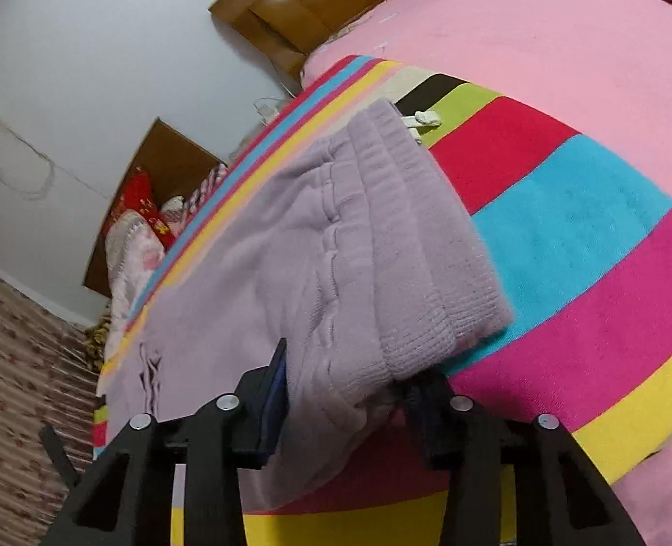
- Checking: how far is the surface at x=217, y=425 from my camera right now? A rough figure will do. Reply in plain English.
- Its depth is about 7 centimeters.
- how far is the surface at x=221, y=71 from the surface at x=91, y=328 in real life
A rough figure will do. Reply in plain English.
- They're about 222 centimeters apart.
- What distance is the surface at x=91, y=328 from the camera at? A rough figure will do. Reply in plain English.
- Roughly 189 centimeters.
- what's the gap in depth from the surface at x=416, y=238 to the surface at x=181, y=52
A rough figure will do. Reply in plain English.
- Around 94 centimeters, I think.
- the surface at x=312, y=66 or the surface at x=221, y=71 nearer to camera
Reply in plain English.
- The surface at x=312, y=66 is the nearer one.
- how about the surface at x=274, y=67, is it farther than 64 centimeters from the camera
Reply YES or NO.
- YES
- What is the direct line distance between the surface at x=181, y=52 and the surface at x=416, y=238? A rough figure will do. Reply in plain English.
- I'd say 166 centimeters.
- In the actual world, the surface at x=312, y=66 is how far from the surface at x=217, y=425? A rough figure will do. Reply in plain English.
- About 118 centimeters, straight-line.
